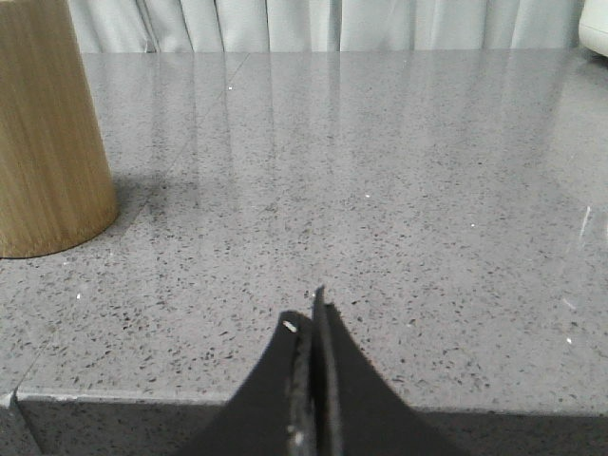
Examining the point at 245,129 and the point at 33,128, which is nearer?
the point at 33,128

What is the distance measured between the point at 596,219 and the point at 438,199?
0.298ft

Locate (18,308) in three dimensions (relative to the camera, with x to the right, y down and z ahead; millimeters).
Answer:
(-134, 43, 224)

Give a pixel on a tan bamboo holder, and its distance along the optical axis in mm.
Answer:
[48,133], 236 mm

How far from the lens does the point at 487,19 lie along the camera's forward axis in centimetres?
69.5

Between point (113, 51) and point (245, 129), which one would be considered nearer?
point (245, 129)

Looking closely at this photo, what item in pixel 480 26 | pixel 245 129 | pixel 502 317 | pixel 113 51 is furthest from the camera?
pixel 113 51

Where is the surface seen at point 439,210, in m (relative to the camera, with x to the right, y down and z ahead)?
(0.087, -0.004, 0.296)

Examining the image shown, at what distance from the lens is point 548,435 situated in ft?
0.568

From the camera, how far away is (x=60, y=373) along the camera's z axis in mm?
189

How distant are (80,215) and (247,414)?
0.227 metres

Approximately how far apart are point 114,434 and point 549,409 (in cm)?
16.4

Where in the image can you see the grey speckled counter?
(381, 209)

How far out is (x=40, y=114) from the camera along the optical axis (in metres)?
0.230

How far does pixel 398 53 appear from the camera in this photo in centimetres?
69.4

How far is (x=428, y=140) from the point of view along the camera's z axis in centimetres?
39.9

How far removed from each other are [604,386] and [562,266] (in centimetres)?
7.8

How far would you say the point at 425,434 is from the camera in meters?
0.065

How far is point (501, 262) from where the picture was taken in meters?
0.248
